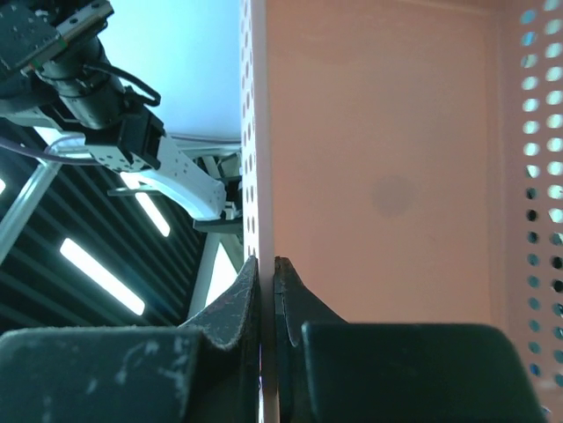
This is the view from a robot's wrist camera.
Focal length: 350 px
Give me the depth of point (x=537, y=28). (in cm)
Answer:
23.7 cm
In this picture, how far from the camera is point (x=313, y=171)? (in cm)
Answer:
22.5 cm
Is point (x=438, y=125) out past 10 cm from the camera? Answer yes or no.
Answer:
Yes
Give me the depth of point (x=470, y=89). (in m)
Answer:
0.253 m
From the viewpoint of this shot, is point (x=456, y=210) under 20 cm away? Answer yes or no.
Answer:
No
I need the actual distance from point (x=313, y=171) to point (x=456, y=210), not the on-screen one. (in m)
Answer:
0.113 m
